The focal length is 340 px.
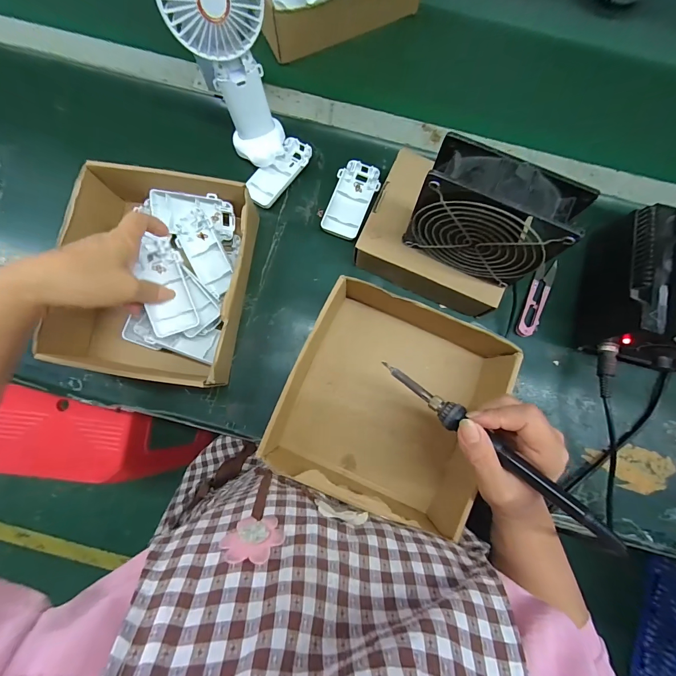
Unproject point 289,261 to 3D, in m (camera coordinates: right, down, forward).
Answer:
(-0.058, -0.092, 0.414)

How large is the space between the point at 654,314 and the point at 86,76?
69.1cm

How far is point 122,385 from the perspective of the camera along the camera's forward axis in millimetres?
392

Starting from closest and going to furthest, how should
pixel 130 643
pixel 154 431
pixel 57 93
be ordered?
pixel 130 643 < pixel 57 93 < pixel 154 431

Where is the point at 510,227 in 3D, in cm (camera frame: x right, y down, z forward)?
(13.6, -8.7, 26.8)

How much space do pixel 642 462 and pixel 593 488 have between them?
66 millimetres

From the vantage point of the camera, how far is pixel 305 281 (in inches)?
16.16

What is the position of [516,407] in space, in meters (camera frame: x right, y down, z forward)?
(0.136, 0.053, 0.259)

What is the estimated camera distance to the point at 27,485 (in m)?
1.030

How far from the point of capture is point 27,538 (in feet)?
3.511

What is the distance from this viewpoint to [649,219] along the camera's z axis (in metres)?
0.345

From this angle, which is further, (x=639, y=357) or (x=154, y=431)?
(x=154, y=431)

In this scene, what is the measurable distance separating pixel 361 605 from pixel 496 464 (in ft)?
0.439

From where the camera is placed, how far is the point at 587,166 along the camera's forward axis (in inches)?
17.16

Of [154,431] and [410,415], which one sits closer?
[410,415]

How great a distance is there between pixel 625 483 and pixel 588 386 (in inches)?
4.44

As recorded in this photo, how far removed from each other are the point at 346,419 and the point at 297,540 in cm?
16.4

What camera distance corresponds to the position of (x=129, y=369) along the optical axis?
37.8 cm

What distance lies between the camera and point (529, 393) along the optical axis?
39.8 centimetres

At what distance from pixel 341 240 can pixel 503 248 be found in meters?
0.189

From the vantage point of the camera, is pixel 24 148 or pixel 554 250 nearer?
pixel 554 250

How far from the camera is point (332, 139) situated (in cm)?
43.7

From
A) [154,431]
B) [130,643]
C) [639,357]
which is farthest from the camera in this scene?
[154,431]
